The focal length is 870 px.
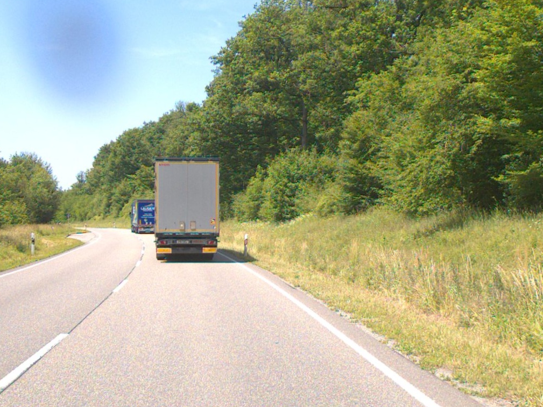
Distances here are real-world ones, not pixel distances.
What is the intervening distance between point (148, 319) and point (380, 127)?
36996 millimetres

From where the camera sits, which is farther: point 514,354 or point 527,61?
point 527,61

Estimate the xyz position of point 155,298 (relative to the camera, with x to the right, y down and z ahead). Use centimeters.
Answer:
(-246, 191, 1828)

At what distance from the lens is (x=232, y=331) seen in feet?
41.3

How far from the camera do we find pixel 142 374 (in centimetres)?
883

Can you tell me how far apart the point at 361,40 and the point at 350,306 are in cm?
5180

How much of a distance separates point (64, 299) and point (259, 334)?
700 centimetres

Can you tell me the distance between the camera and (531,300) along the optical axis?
1269cm

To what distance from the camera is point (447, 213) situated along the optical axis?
108 feet

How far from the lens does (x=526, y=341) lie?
39.2 feet

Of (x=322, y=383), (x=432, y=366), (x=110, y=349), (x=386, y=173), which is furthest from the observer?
(x=386, y=173)

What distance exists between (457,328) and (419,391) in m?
5.56

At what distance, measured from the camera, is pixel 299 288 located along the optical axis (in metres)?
21.0

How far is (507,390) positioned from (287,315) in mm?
6866

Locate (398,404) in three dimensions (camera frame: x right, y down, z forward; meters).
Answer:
(1.09, 1.65, 7.51)

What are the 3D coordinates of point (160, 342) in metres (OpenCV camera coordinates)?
(-1.47, 1.75, 11.39)

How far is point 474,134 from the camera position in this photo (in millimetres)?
26469

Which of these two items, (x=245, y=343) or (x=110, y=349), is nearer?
(x=110, y=349)

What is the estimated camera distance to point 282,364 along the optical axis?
970 cm

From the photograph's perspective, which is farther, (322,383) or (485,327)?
(485,327)

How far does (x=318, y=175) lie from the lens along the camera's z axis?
6626 cm

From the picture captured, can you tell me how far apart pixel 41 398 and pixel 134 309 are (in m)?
7.98

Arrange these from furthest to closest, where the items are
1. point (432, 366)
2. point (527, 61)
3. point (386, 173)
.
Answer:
1. point (386, 173)
2. point (527, 61)
3. point (432, 366)
